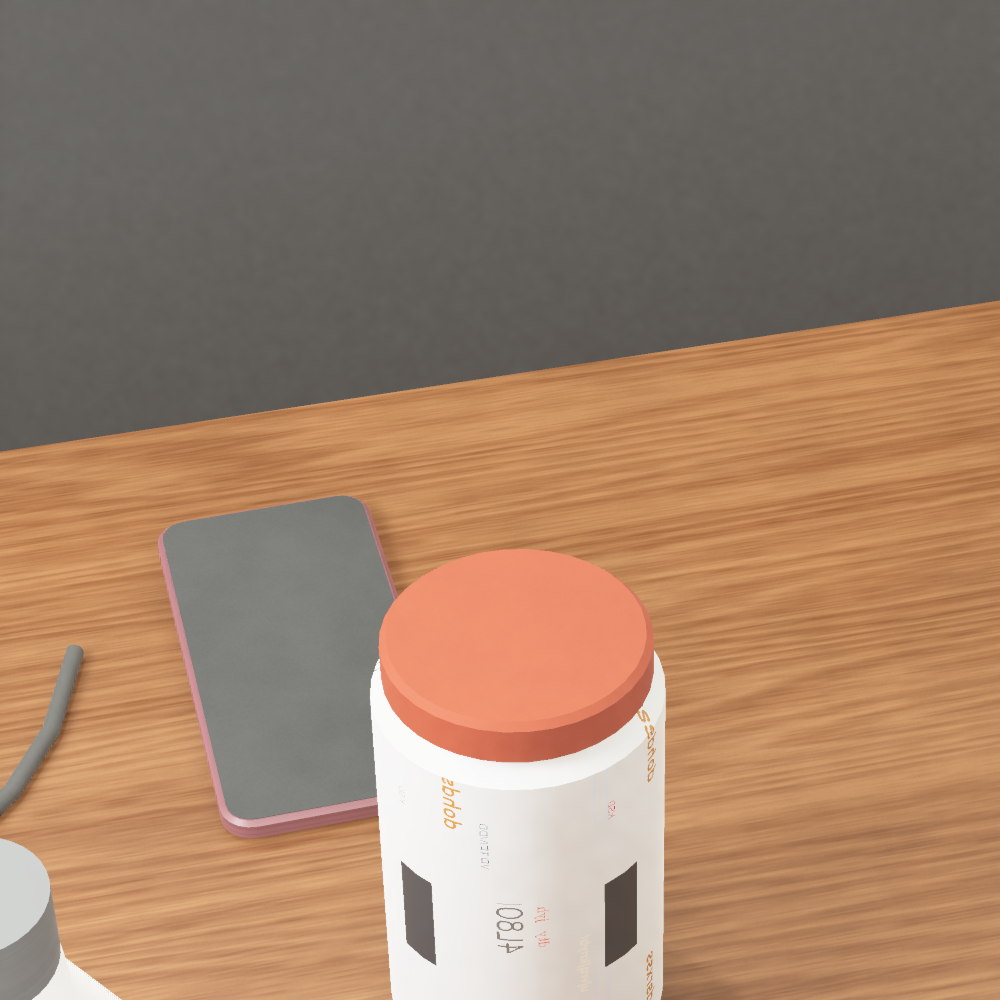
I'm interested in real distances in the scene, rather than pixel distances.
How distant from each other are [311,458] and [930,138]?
0.43m

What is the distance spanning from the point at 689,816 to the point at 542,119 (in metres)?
0.48

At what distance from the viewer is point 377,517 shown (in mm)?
1112

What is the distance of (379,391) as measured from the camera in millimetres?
1461

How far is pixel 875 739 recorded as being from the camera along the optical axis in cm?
101.4

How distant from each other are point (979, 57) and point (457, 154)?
0.25 m

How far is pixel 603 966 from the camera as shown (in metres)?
0.87

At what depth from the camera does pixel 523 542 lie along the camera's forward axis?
109.8 centimetres

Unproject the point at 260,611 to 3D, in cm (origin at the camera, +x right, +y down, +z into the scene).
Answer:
(-8.3, 3.9, 106.0)

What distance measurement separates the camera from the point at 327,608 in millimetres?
1060

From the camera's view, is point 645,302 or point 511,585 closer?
point 511,585

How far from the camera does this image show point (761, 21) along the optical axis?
54.29 inches

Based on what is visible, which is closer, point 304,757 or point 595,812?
point 595,812

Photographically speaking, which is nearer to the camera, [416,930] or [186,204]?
[416,930]

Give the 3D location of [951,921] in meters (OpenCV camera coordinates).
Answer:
(0.140, 0.131, 0.949)

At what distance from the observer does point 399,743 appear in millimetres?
833
